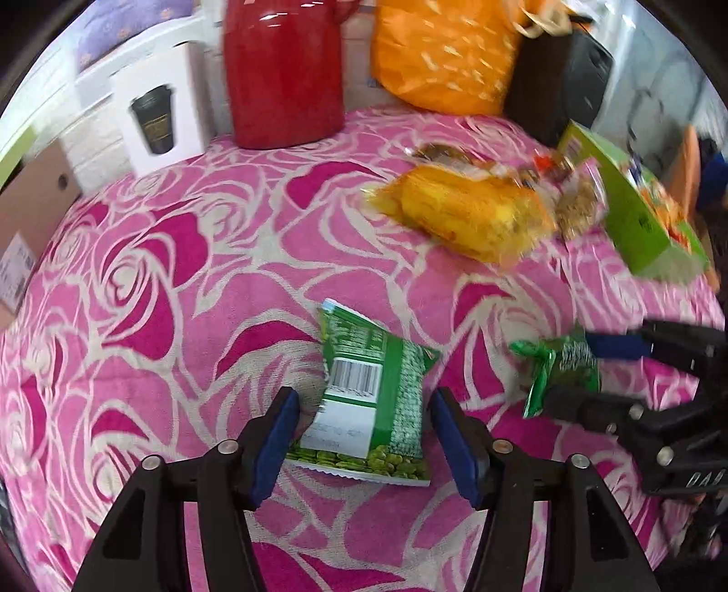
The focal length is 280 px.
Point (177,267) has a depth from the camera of 5.9 inches.
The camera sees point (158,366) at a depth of 4.7 inches.
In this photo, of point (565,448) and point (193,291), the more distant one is point (193,291).
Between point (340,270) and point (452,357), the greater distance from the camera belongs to point (340,270).
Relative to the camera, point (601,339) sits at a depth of 4.5 inches.
